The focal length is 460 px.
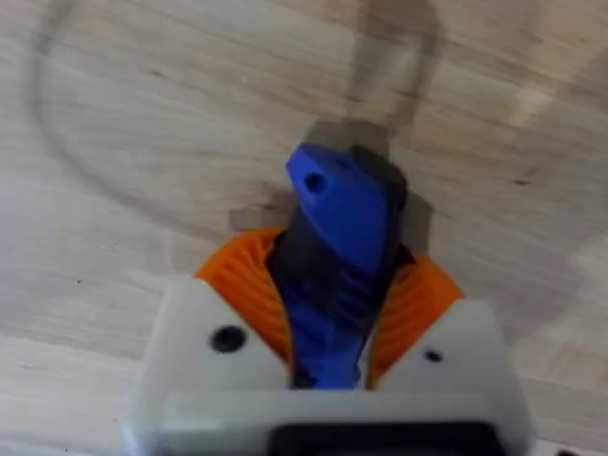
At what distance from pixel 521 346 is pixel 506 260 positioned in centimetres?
5.7

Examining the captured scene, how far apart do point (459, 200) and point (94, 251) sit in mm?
159

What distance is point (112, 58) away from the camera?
0.165 meters

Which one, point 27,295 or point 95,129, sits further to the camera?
point 27,295

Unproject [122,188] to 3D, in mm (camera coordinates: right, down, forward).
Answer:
(-73, -16, 191)

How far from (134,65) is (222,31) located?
3.4 centimetres

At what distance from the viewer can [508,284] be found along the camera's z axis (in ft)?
0.692

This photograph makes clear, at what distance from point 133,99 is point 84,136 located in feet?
0.085

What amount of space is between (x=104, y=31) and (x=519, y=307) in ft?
0.685

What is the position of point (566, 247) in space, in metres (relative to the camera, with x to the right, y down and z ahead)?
(0.116, 0.009, 0.199)

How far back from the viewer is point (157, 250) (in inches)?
8.13

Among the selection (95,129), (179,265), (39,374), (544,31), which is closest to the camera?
(544,31)

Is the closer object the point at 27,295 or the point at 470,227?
the point at 470,227

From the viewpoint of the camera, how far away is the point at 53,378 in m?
0.252

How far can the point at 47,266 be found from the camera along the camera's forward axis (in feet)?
0.700

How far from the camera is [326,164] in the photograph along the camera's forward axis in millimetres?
166

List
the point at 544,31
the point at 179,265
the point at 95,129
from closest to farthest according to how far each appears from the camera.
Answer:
the point at 544,31 → the point at 95,129 → the point at 179,265

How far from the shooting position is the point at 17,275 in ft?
0.710

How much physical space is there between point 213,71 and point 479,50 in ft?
0.308

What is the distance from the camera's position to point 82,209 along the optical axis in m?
0.197

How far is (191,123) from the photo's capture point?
0.577 ft

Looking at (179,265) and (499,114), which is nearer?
(499,114)

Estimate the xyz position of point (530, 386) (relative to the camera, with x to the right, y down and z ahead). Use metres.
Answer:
(0.123, 0.086, 0.247)
